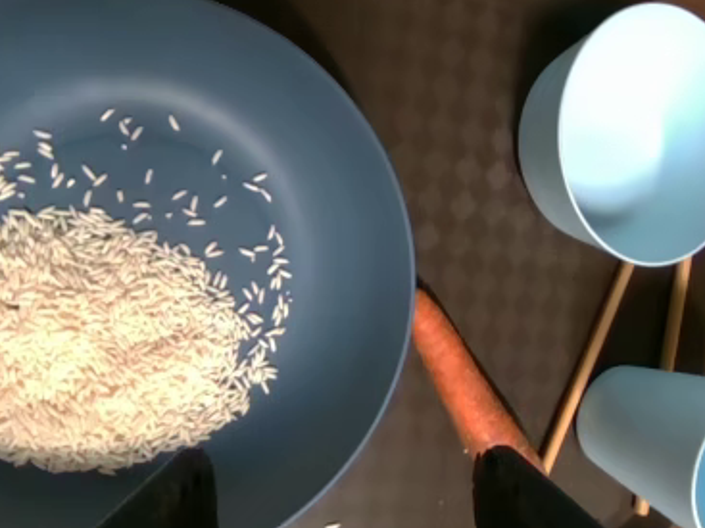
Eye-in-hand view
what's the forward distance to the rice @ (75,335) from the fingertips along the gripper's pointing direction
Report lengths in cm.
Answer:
About 12.6 centimeters.
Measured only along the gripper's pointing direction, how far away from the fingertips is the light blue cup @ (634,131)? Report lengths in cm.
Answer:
25.6 centimeters more.
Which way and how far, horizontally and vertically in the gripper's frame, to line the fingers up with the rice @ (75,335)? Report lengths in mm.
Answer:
Go 101 millimeters left and 56 millimeters down.
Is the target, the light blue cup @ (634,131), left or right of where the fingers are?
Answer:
Right for the light blue cup @ (634,131).
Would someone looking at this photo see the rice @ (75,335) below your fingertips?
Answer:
No.
